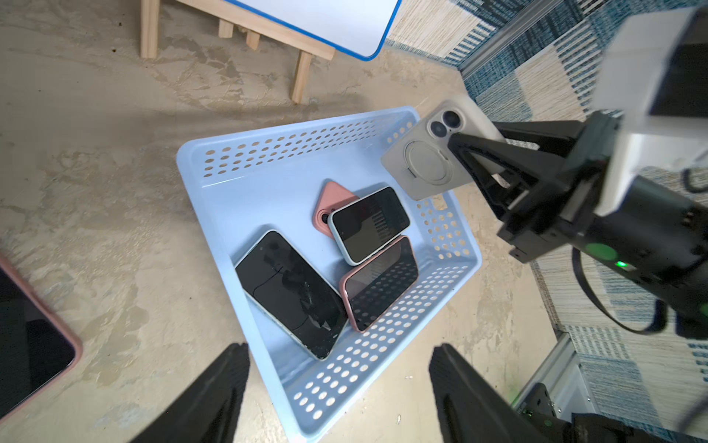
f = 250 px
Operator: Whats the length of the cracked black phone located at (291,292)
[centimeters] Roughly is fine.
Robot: 14
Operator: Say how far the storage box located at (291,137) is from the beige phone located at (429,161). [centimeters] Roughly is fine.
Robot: 15
